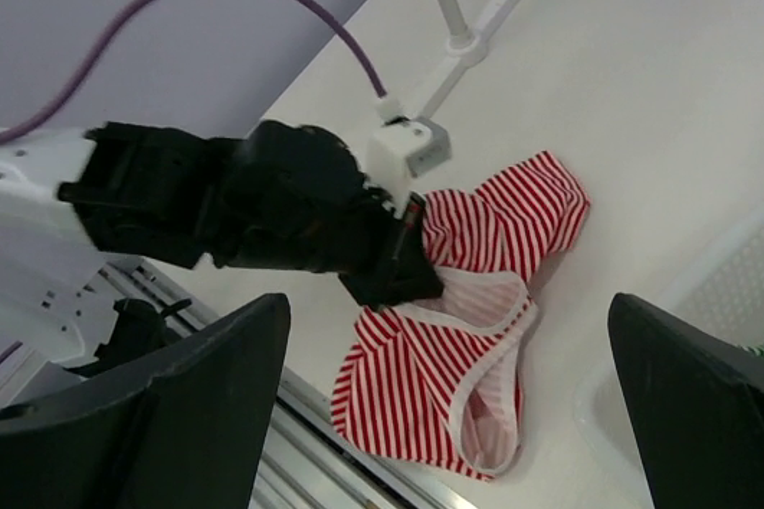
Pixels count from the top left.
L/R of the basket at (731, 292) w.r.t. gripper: right
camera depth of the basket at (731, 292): 43.8 cm
